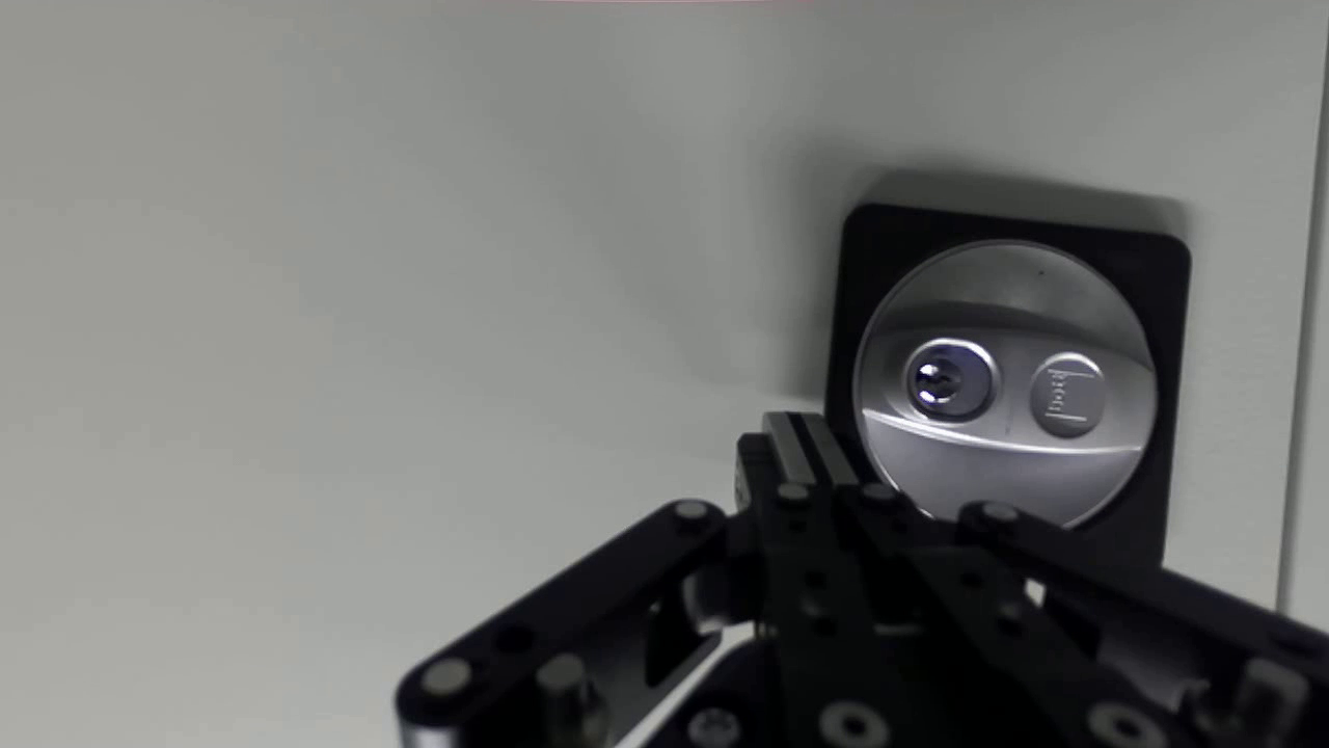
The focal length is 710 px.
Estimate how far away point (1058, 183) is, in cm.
18.5
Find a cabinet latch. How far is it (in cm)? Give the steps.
Pixel: (1002, 384)
Edges: (830, 362), (1177, 400)
Apparent span = √((1177 − 830)² + (400 − 362)²) = 349 px
Actual span ≈ 8.7 cm
Depth = focal length × actual span ÷ apparent span = 710 × 8.7 ÷ 349 = 17.7 cm
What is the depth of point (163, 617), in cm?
20.4
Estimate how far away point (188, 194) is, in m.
0.20
